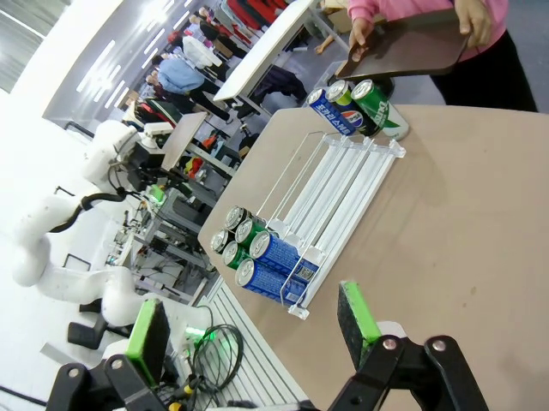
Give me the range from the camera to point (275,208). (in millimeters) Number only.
831
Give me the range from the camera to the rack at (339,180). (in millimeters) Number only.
669
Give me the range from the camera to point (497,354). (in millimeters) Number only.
282
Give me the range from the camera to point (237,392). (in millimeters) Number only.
792
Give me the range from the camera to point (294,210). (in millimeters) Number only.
745
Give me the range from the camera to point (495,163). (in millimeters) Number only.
400
